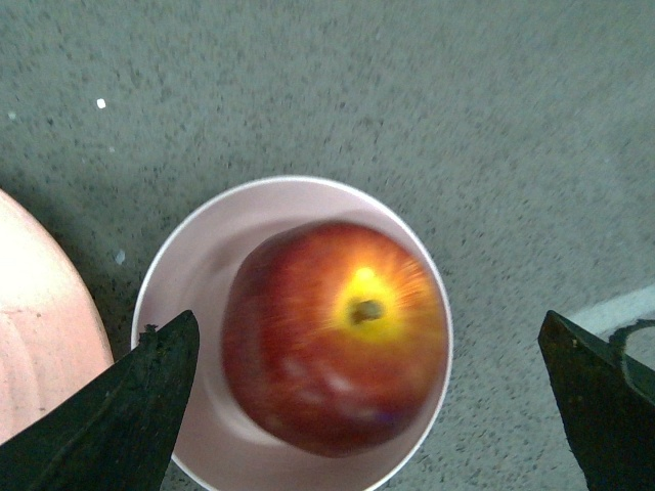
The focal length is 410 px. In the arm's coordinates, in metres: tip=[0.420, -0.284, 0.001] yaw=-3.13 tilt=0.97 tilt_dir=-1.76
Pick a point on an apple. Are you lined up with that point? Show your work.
Apple: pixel (335, 338)
Where the gripper would land if lowered vertically: (344, 338)
Offset right in the image ~ -0.003 m
Offset up in the image ~ 0.000 m
Image right, in the arm's axes = (cos(yaw), sin(yaw)) = (cos(-3.13), sin(-3.13)) = (-1.000, -0.012)
Image up, in the arm's axes = (-sin(yaw), cos(yaw)) = (0.012, -1.000)
Move = offset right * image right + offset up * image up = -0.003 * (-1.000, -0.012) + 0.000 * (0.012, -1.000) = (0.003, 0.000) m
Target = tip + move = (0.420, -0.284) + (0.003, 0.000) = (0.423, -0.284) m
Distance to move = sqrt(0.003**2 + 0.000**2) = 0.003 m
Lined up (within 0.02 m)? 0.003 < 0.02, so yes
